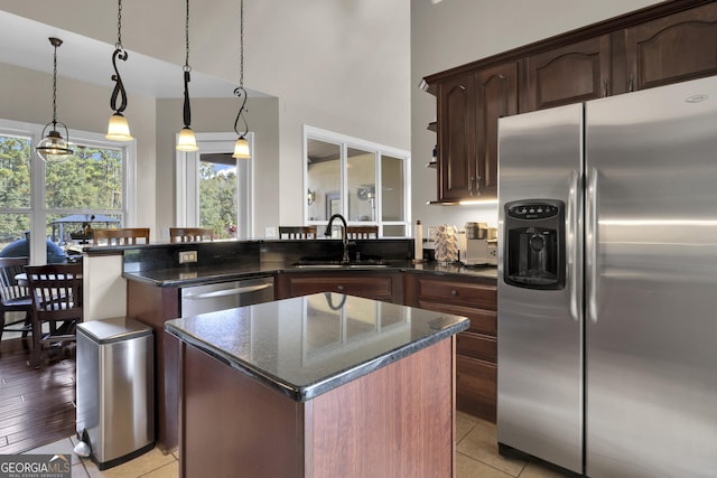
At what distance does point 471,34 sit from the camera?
3057 millimetres

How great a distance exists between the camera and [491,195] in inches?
96.3

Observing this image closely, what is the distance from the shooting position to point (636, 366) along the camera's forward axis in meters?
1.55

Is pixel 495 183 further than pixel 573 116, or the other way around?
pixel 495 183

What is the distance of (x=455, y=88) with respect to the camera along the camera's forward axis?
257 centimetres

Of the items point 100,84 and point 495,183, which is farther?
point 100,84

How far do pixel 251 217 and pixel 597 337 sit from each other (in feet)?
13.2

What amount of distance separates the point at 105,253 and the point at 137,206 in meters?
2.89

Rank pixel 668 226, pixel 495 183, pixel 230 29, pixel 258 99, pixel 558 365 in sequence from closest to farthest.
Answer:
pixel 668 226, pixel 558 365, pixel 495 183, pixel 230 29, pixel 258 99

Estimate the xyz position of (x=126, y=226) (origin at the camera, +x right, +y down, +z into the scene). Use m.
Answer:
(-2.97, -0.16, 4.63)

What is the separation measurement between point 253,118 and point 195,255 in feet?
8.72

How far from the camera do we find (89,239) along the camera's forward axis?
13.8 feet

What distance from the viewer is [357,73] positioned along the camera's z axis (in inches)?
211

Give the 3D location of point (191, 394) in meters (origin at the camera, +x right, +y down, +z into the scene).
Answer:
(-0.48, 0.45, 1.05)

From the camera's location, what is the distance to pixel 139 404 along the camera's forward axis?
1.95 m

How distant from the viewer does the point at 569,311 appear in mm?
1723

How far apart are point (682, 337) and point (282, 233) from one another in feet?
12.2

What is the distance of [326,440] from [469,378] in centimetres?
174

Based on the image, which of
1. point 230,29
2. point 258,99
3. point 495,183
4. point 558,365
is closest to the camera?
point 558,365

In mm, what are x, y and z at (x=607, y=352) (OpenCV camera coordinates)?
(1117, 507, 1625)

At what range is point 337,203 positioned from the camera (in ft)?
18.5

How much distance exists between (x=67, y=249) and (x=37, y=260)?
31cm
